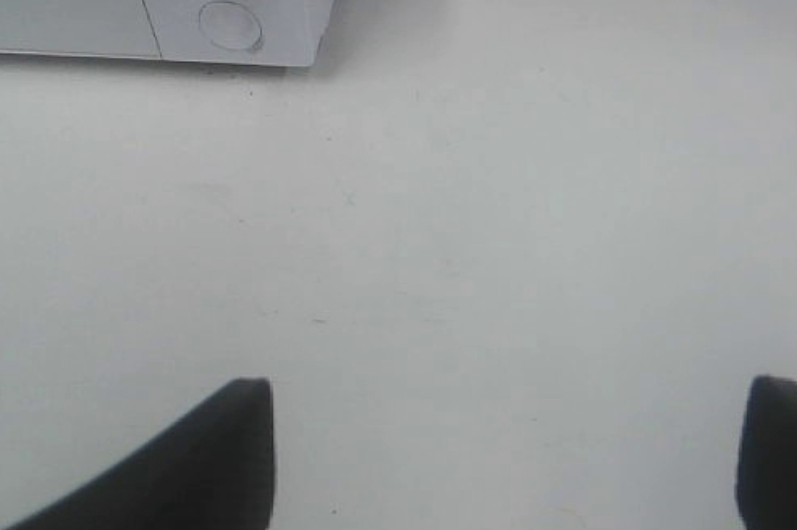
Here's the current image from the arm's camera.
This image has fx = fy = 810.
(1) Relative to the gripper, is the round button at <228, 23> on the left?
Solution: Yep
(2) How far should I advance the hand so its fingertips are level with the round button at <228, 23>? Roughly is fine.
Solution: 40cm
